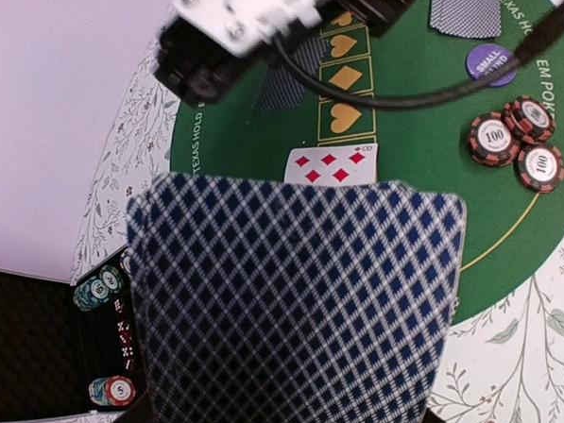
Which of the two, the spot at (52, 38) or the deck at (296, 302), is further from the camera?

The spot at (52, 38).

Tell me how far into the scene the spot at (516, 208) sits, measured from the camera.

8 inches.

Which is the far one, the spot at (28, 239) or the spot at (525, 17)?

The spot at (28, 239).

The spot at (175, 162) and the spot at (243, 385): which is further from the camera?

The spot at (175, 162).

depth of the spot at (44, 247)

18 inches.

how far apart the spot at (516, 208) and the deck at (296, 302)

9 inches.

How far apart are the spot at (44, 247) and the spot at (175, 162) in real space, point to point?

12 inches.

